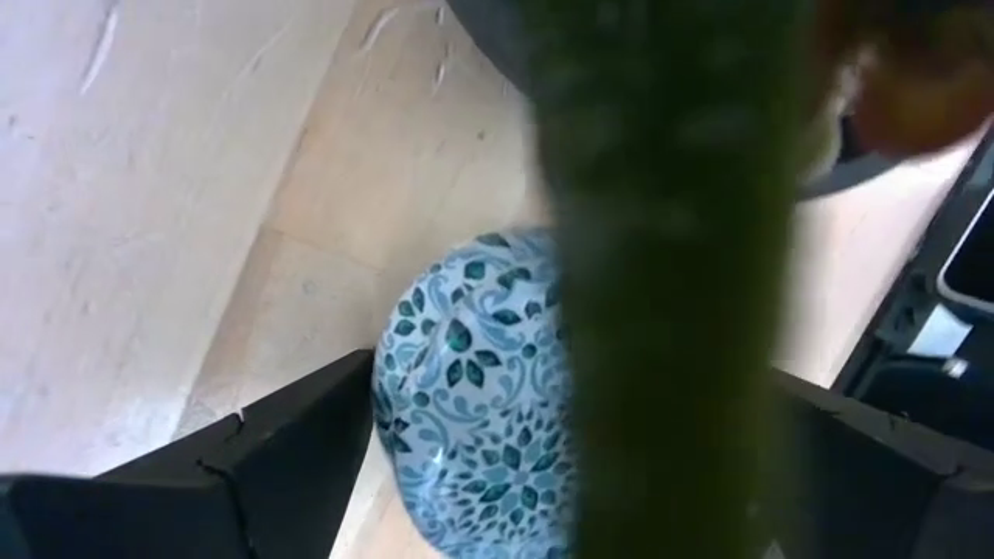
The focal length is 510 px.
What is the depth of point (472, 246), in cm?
8.4
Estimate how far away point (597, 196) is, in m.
0.09
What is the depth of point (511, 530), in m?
0.09
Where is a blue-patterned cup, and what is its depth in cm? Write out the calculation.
Location: (471, 378)
Edges: (376, 407), (568, 391)
Span in pixels = √((568 − 376)² + (407 − 391)²) = 193 px
Physical span ≈ 3.2 cm
Depth = focal length × physical span ÷ span in pixels = 510 × 3.2 ÷ 193 = 8.5 cm
